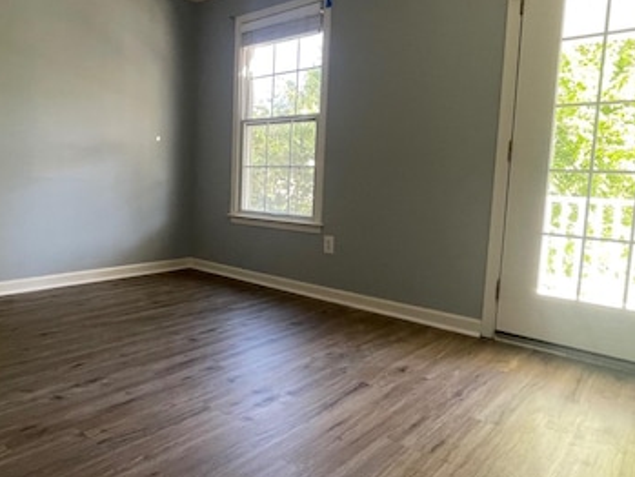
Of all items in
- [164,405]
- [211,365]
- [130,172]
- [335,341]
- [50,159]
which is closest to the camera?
[164,405]

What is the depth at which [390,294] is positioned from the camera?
3095 millimetres

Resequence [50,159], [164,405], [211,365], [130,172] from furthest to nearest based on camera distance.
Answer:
[130,172]
[50,159]
[211,365]
[164,405]

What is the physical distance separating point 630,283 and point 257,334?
185 cm

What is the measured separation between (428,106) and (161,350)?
6.90ft

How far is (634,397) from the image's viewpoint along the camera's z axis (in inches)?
84.2

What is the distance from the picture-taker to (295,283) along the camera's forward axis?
3.56 meters

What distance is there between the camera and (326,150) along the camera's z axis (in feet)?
10.9

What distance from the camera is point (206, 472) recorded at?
1318mm

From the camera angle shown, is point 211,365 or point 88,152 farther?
point 88,152

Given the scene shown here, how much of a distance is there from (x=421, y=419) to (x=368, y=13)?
2.52 metres

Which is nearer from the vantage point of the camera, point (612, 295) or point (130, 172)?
point (612, 295)

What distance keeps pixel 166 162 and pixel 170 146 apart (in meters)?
0.15

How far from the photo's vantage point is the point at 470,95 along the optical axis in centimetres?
271

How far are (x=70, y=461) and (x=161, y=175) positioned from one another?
9.76 ft

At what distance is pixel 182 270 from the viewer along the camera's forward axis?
4.14m

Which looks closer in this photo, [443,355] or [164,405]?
[164,405]

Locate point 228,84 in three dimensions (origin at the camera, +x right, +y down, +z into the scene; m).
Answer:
(-0.82, -1.36, 3.87)

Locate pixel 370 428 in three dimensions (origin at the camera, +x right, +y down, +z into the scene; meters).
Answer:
(0.17, 0.67, 1.67)

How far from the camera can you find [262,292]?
3535mm

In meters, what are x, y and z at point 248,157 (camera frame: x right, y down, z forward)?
(-0.64, -0.71, 3.88)

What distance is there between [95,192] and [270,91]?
1638 millimetres

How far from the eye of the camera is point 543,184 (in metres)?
2.54
